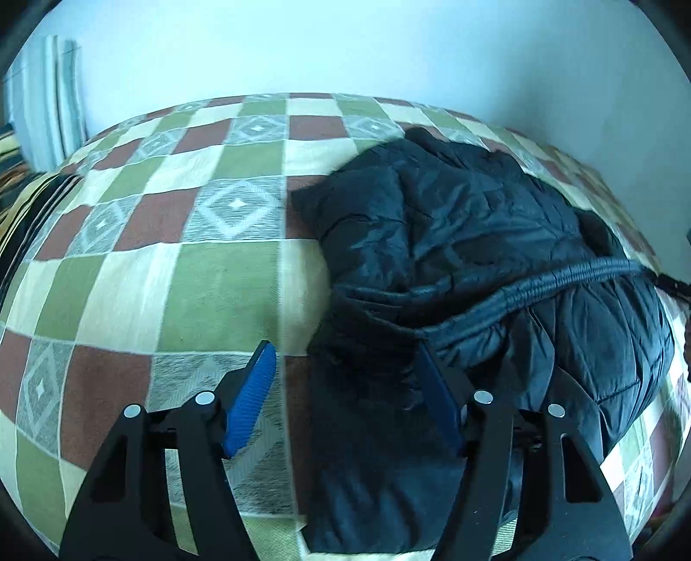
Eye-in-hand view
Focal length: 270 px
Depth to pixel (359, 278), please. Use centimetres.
Roughly 16.9 cm from the viewpoint.
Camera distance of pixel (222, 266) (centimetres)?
20.3 cm, roughly.
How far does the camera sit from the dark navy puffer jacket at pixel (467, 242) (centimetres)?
About 20.1 cm from the camera.
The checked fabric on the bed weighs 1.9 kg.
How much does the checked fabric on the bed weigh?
1.9 kg
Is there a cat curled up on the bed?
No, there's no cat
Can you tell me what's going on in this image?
Two black gripper jaws with blue pads reach over a bed with a green, brown and cream checked cover, where a dark puffy jacket is lying.
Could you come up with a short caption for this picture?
Puffer jacket on a checked bedspread
